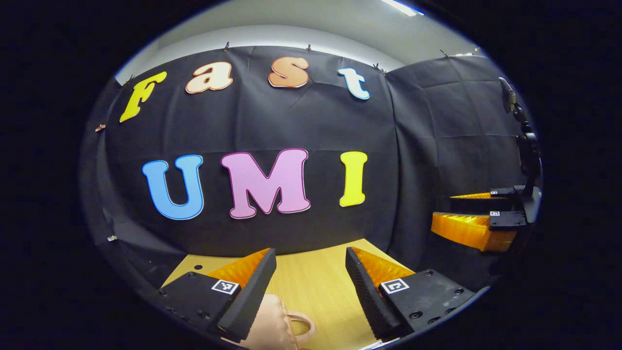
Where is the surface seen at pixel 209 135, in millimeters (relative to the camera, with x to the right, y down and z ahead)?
(-409, -194, 510)

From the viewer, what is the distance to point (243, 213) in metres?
0.60

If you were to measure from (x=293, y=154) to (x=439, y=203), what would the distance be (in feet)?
2.69

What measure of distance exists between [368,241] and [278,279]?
58.5 cm

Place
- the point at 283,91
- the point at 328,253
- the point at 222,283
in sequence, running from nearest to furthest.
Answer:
1. the point at 222,283
2. the point at 283,91
3. the point at 328,253

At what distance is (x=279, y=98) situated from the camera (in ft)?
1.92

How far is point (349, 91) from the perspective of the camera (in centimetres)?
68.2

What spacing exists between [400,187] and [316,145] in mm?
597

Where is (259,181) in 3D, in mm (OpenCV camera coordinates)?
(-206, 15, 599)

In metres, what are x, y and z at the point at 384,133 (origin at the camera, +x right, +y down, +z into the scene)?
(0.415, -0.281, 0.770)

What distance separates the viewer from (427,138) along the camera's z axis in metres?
0.65

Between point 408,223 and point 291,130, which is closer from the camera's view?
point 291,130

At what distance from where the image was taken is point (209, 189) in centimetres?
54.2

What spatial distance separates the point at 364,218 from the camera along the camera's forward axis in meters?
0.79

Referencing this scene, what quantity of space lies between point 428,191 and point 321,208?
2.006 ft

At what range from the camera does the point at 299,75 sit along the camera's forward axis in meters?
0.60

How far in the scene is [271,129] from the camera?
0.59m

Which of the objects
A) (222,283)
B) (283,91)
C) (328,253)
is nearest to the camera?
(222,283)

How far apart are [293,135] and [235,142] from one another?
238mm

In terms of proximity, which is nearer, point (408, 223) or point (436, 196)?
point (436, 196)

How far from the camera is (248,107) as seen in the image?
54.7 cm

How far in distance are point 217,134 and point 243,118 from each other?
12.8 cm
